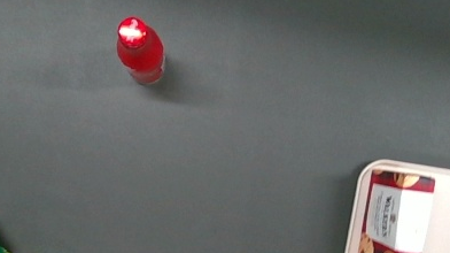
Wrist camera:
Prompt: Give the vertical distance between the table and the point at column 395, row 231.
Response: 90 mm

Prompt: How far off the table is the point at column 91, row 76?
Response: 0 mm

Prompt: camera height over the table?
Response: 611 mm

